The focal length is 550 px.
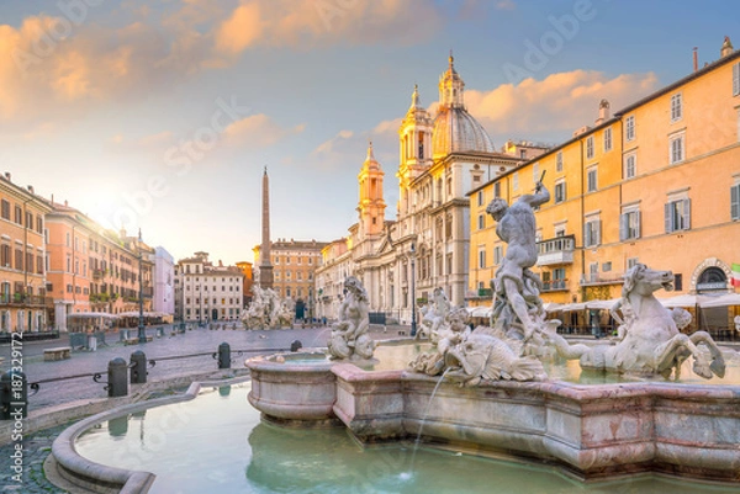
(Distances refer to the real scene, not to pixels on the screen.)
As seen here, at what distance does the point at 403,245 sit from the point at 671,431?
208 feet

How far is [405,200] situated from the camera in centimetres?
7262

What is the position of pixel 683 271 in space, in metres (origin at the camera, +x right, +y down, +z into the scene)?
(14.86, 1.17, 26.16)

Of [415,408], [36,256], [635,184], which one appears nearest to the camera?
[415,408]

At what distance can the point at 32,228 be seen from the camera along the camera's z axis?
41.8 meters

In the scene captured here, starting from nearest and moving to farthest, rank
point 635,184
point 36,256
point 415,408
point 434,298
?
point 415,408
point 434,298
point 635,184
point 36,256

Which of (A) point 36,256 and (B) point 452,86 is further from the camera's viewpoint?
(B) point 452,86

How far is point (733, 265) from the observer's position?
21781mm

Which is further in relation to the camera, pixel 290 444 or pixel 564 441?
pixel 290 444

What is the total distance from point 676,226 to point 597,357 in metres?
23.4

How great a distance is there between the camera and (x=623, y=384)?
4988mm

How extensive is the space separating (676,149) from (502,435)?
26.3m

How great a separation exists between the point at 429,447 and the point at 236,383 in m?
7.03

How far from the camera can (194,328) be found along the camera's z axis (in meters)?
63.0

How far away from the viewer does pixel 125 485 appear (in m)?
5.08

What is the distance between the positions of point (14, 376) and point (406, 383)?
6106mm

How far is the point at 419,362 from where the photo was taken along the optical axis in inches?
250

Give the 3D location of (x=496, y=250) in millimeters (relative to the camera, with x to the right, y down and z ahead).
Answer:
(10123, 296, 44250)

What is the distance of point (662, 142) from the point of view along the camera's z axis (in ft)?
91.6

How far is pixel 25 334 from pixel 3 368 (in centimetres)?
1885

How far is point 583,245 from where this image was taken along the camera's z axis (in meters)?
34.3

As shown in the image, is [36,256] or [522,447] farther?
[36,256]

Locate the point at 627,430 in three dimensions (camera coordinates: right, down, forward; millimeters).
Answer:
(2321, 1659, 4988)
